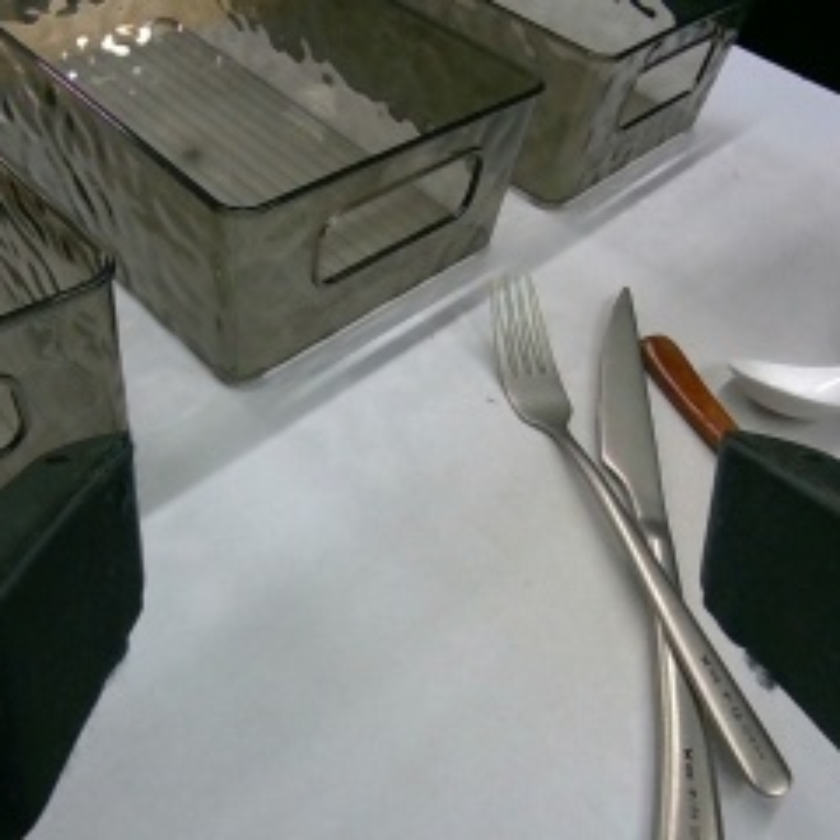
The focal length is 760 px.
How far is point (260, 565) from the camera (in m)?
0.233
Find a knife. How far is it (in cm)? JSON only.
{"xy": [624, 411], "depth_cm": 28.7}
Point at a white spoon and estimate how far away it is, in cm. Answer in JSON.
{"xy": [803, 393], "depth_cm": 29.3}
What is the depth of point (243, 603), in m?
0.224
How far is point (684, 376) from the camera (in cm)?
29.8
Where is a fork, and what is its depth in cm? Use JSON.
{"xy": [519, 337], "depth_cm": 31.0}
